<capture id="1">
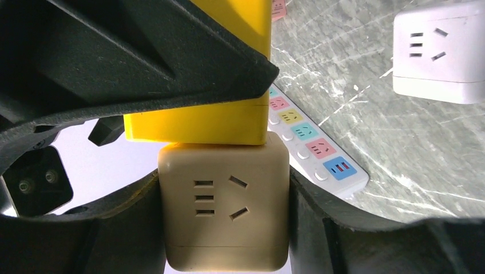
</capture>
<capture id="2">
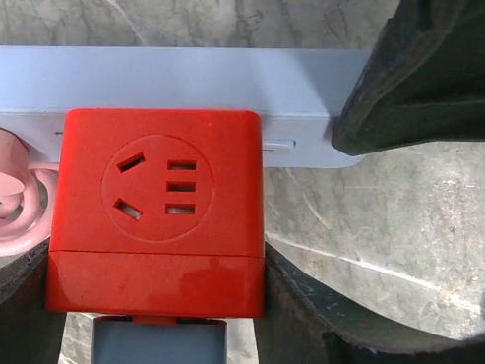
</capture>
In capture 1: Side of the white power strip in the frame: right.
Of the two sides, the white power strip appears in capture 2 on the left.
